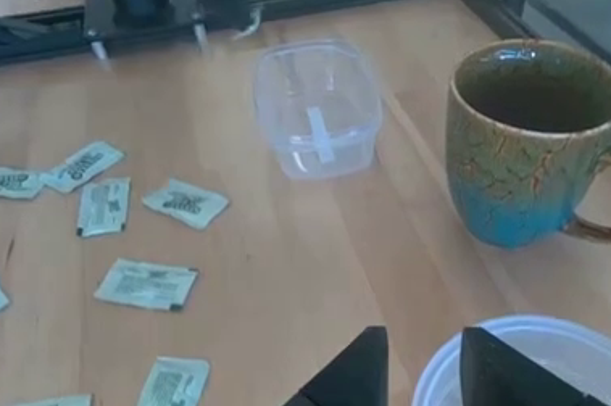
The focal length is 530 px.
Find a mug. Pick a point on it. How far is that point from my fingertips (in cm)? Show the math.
Where the fingertips would meet: at (423, 361), depth ≈ 10.9 cm
Mug: at (539, 95), depth ≈ 34.4 cm
Ahead = object depth − fingertip depth = 34.4 − 10.9 = 23.5 cm
Right of the fingertips ≈ 9.9 cm
Down from the fingertips ≈ -13.5 cm
Straight-line distance = √(ahead² + right² + down²) = √(23.5² + 9.9² + (-13.5)²) = 28.9 cm
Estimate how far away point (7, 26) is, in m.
0.538
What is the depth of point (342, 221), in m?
0.394
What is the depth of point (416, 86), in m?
0.509
